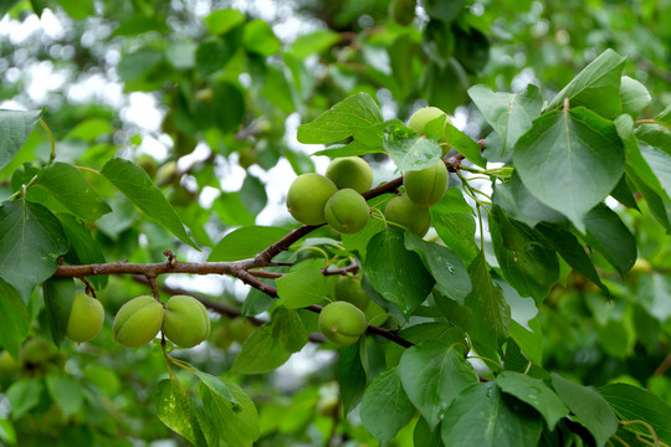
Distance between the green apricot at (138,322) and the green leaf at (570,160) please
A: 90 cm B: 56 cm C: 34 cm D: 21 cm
C

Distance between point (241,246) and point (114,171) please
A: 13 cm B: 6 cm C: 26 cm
A

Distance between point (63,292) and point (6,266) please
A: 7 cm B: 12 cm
A

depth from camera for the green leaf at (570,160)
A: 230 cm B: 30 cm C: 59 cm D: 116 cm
C

